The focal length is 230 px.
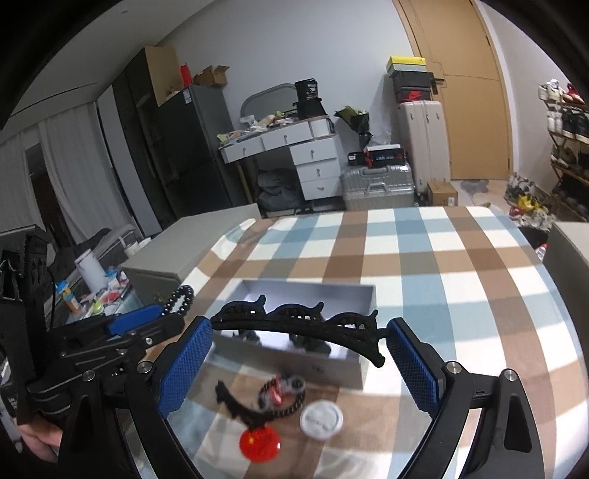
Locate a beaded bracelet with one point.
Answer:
[283,390]

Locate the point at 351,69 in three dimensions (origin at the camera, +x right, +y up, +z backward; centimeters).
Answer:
(43.7, 159.0, -142.3)

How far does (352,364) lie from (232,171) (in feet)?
6.859

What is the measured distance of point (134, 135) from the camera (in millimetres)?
1858

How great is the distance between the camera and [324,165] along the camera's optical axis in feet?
5.248

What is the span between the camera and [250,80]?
168.0cm

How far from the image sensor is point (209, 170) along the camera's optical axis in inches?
72.22

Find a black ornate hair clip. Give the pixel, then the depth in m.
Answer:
(294, 313), 0.118 m

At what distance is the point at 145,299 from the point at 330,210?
4.860ft

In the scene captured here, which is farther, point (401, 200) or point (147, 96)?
point (147, 96)

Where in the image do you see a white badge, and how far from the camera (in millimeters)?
(321, 420), 177 millimeters

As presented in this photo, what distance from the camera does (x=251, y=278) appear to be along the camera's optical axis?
42.8cm

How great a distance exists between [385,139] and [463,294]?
5.062ft

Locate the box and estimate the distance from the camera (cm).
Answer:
(305, 294), 28.0 cm

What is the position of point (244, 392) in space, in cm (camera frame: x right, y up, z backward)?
(-6.5, -15.9, -22.4)

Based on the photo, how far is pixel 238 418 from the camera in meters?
0.195

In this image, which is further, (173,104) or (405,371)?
(173,104)

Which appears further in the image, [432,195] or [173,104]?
[173,104]

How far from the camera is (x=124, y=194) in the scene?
92.90 inches

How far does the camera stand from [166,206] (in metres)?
2.338

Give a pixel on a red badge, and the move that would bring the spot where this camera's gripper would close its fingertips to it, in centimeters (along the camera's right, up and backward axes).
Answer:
(259, 444), offset (-4.1, -14.6, -3.1)

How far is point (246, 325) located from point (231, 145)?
191.9 cm
